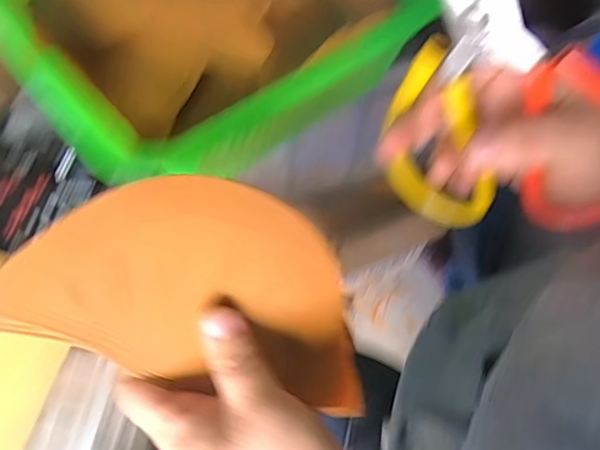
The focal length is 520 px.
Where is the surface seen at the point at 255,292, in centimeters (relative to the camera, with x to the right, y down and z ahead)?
(-2.2, 3.3, 25.4)

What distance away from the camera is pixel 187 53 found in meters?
0.38

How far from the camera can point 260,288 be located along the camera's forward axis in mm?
255

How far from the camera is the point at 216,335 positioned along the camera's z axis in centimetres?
24.1

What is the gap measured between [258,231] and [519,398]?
0.14 meters

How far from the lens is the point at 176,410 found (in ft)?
0.77

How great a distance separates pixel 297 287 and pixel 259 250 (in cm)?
2.8

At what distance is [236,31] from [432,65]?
0.16 m

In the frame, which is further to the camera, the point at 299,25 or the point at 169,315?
the point at 299,25

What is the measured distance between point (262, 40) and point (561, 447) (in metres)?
0.30

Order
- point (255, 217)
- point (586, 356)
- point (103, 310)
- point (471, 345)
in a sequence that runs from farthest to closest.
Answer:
point (471, 345)
point (255, 217)
point (103, 310)
point (586, 356)

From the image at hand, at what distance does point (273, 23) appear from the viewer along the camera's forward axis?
0.36 meters

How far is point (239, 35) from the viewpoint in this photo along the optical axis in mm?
357

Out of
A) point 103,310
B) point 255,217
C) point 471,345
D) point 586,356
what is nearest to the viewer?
point 586,356

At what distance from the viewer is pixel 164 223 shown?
23.1 centimetres

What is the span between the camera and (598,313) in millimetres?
214

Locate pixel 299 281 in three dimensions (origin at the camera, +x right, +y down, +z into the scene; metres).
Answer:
(0.000, 0.029, 0.261)

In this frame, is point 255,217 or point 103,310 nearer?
point 103,310

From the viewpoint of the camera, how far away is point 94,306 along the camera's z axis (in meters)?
0.23

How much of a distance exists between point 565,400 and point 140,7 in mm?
365

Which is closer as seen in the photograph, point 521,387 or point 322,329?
point 521,387

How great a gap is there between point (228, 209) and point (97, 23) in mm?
244

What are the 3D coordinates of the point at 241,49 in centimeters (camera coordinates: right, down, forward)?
(-4.1, -12.3, 36.3)
